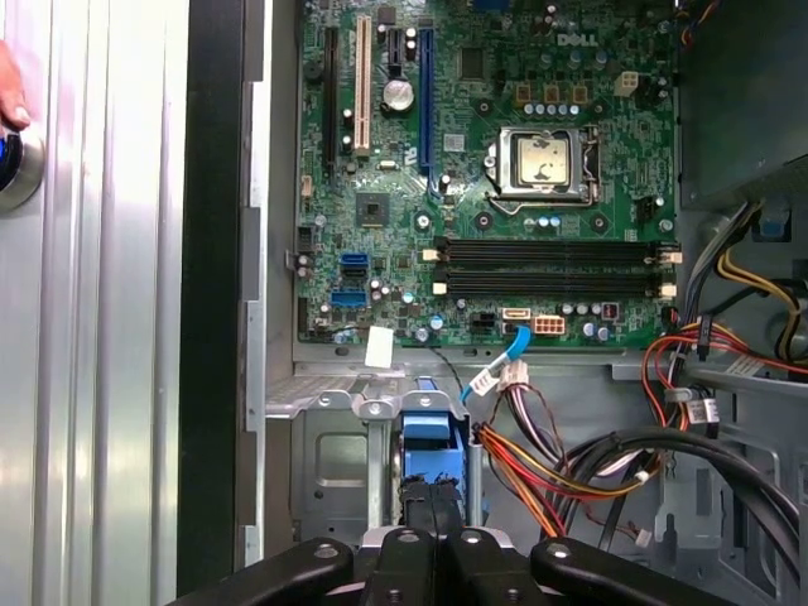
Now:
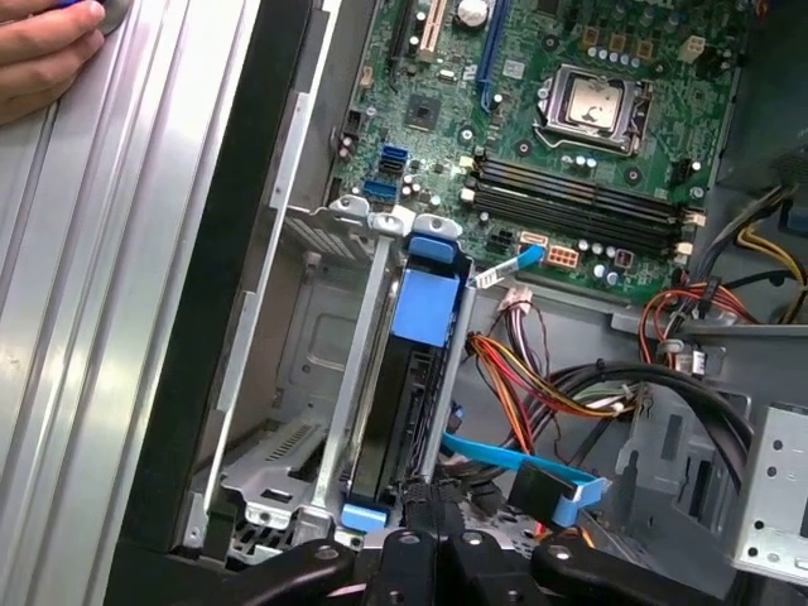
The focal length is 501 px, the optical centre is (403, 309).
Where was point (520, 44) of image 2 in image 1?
[455, 116]
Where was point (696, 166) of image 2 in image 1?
[659, 201]
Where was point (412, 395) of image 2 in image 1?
hidden
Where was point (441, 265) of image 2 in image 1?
[440, 441]
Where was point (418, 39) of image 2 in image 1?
[350, 138]
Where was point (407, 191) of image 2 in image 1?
[376, 296]
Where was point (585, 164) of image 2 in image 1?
[548, 223]
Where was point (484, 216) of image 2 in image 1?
[460, 303]
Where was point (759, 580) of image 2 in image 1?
out of view
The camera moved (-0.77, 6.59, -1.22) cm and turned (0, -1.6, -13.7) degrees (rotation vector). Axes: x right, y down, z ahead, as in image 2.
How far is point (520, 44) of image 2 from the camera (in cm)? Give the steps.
In image 1: (455, 116)
Lens distortion: small
With the camera's turn undone = (455, 116) rotated by (0, 1.6, 13.7) degrees = (514, 135)
Disparity in y = 135 − 44 = 91 px
Pixels from centre = 135 − 309 = -174 px
Depth = (focal length × move down − pixels from centre × move ahead) / disparity = (501 × 6.59 − (-174) × (-1.22)) / 91 = (3301.59 − 212.28) / 91 = 3089.31 / 91 = 33.9 cm
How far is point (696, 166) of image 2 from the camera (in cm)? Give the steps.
In image 1: (659, 201)
Lens distortion: small
With the camera's turn undone = (659, 201) rotated by (0, 1.6, 13.7) degrees = (696, 266)
Disparity in y = 266 − 166 = 100 px
Pixels from centre = 266 − 309 = -43 px
Depth = (focal length × move down − pixels from centre × move ahead) / disparity = (501 × 6.59 − (-43) × (-1.22)) / 100 = (3301.59 − 52.46) / 100 = 3249.13 / 100 = 32.5 cm
